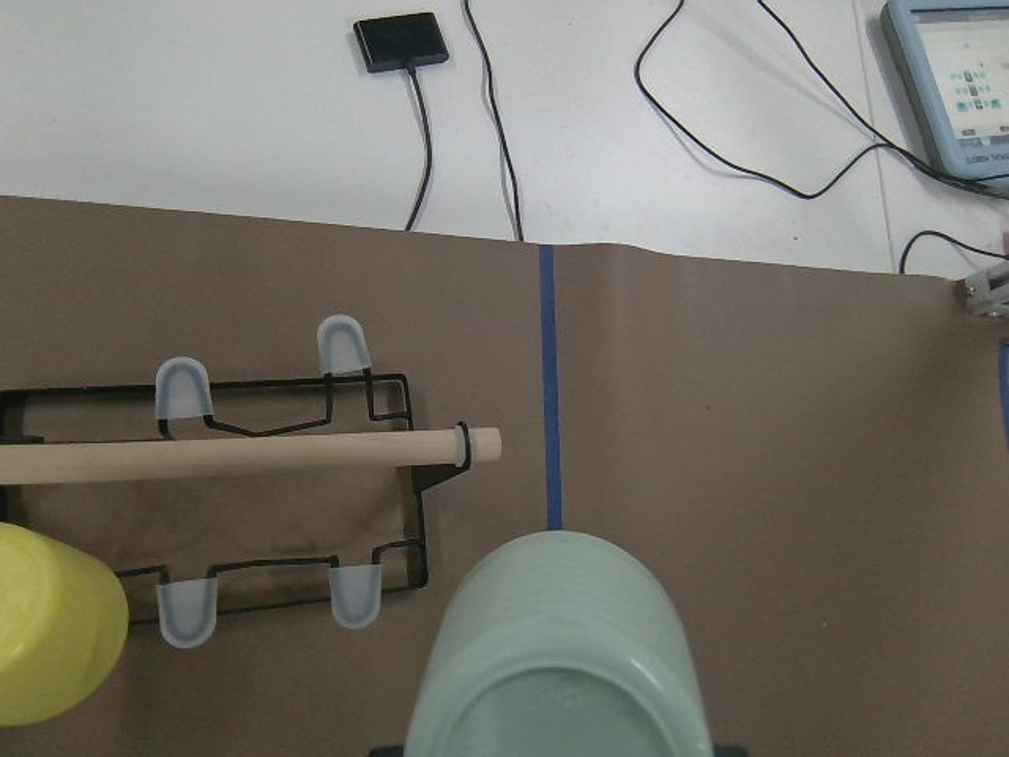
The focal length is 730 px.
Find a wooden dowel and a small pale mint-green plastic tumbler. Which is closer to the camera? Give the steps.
Wooden dowel: pixel (111, 461), depth ~ 25.9 cm
Small pale mint-green plastic tumbler: pixel (562, 655), depth ~ 13.1 cm
Compare the depths: 13.1 < 25.9
Closer to the camera: small pale mint-green plastic tumbler
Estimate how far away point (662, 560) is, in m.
0.496
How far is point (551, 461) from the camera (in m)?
0.491
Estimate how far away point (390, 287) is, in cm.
48.7
